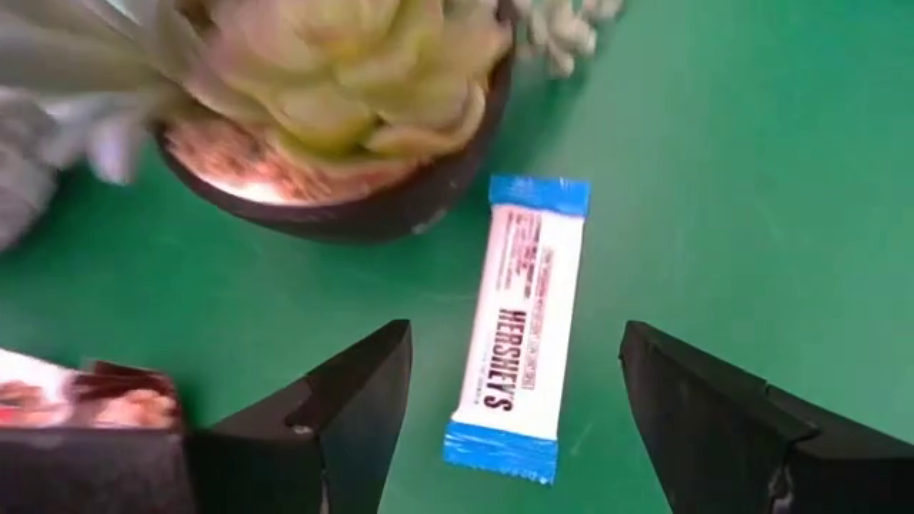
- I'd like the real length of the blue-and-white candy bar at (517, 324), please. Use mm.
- Approx. 95 mm
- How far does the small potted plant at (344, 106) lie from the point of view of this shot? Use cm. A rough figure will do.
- Approx. 10 cm
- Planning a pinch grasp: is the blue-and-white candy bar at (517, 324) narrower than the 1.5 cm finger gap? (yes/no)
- No
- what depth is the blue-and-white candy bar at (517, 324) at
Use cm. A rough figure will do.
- Approx. 14 cm
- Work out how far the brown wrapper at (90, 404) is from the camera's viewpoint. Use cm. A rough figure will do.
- Approx. 14 cm
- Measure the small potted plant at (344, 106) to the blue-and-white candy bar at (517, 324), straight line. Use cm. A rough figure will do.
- Approx. 8 cm
